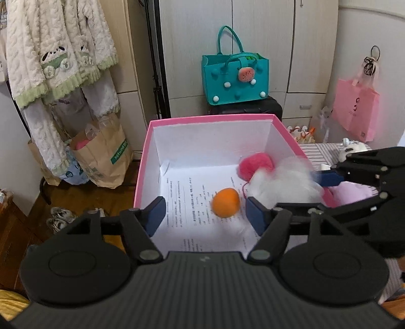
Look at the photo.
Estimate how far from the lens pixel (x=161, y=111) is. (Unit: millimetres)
approximately 1062 millimetres
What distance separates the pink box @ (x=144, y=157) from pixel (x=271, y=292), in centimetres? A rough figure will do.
approximately 21 centimetres
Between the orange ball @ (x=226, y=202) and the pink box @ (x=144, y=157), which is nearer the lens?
the pink box
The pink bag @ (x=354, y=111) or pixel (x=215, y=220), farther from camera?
the pink bag @ (x=354, y=111)
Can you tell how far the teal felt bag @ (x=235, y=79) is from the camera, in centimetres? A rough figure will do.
approximately 76 centimetres
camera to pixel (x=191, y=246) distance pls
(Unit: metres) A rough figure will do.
approximately 0.24 metres
